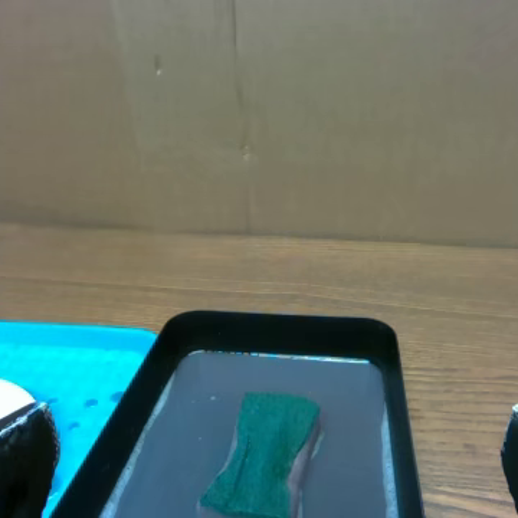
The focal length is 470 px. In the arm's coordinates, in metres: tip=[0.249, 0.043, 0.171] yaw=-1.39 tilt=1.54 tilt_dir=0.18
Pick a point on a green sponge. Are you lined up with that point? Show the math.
Green sponge: at (251, 488)
Spot straight below the gripper: below the picture
Gap right in the picture ≈ -0.021 m
Gap up in the picture ≈ 0.109 m
Picture right, in the arm's axes = (cos(yaw), sin(yaw)) = (cos(-1.39), sin(-1.39)) = (0.180, -0.984)
Picture up, in the arm's axes = (-sin(yaw), cos(yaw)) = (0.984, 0.180)
Move = gap right * picture right + gap up * picture up = -0.021 * (0.180, -0.984) + 0.109 * (0.984, 0.180) = (0.103, 0.040) m
Target = tip + move = (0.249, 0.043) + (0.103, 0.040) = (0.352, 0.083) m
Distance to move = sqrt(0.103^2 + 0.040^2) = 0.110 m
Lined up (within 0.02 m)? 0.110 >= 0.02, so no
